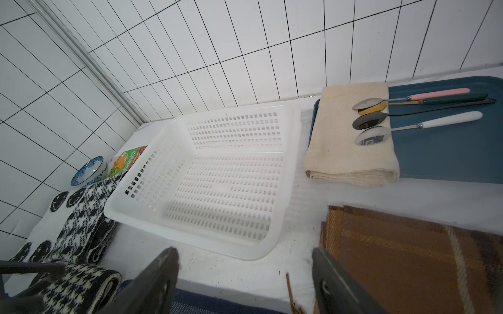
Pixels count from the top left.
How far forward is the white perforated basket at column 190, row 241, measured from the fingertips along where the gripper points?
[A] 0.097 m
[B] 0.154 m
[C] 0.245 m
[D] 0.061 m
A
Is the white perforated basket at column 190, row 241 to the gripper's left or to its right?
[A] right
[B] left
B
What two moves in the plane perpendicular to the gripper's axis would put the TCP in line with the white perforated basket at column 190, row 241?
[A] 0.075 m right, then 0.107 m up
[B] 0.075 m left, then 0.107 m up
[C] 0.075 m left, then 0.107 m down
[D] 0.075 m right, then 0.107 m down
C
